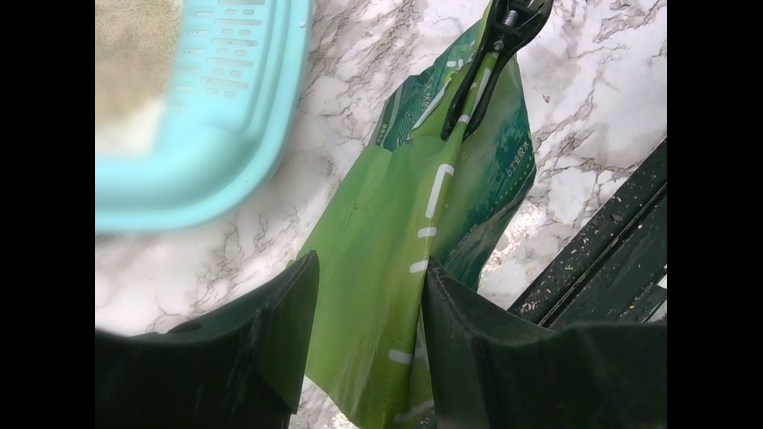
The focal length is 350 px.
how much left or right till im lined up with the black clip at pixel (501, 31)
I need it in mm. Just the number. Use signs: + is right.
54
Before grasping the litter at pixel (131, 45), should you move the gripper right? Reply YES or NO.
NO
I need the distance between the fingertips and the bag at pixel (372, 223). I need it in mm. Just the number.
18
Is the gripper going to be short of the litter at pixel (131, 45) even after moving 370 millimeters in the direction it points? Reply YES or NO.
NO
